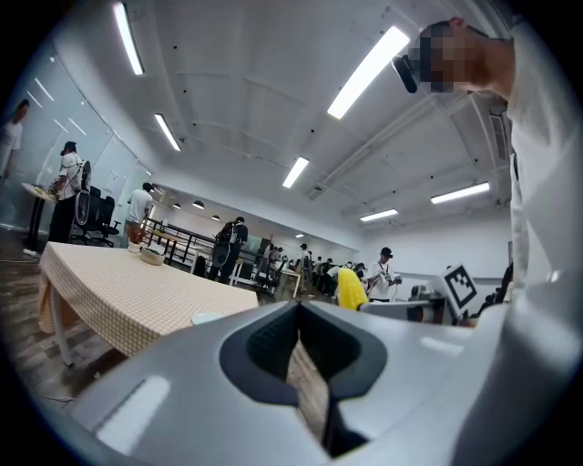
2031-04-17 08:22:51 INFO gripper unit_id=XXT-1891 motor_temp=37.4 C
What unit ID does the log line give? The unit ID in the log line is XXT-1891.
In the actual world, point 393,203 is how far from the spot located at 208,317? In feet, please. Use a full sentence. Point 393,203 and the spot located at 208,317 are 15.2 feet apart.
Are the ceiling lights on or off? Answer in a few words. They are on.
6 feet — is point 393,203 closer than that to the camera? no
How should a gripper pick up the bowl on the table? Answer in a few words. Gently, by its rim, keeping it level.
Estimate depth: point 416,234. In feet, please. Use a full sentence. The depth of point 416,234 is 11.4 feet.
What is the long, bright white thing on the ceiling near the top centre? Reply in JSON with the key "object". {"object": "ceiling light"}
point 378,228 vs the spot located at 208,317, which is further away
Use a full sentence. Measured from the camera, the farther of point 378,228 and the spot located at 208,317 is point 378,228.
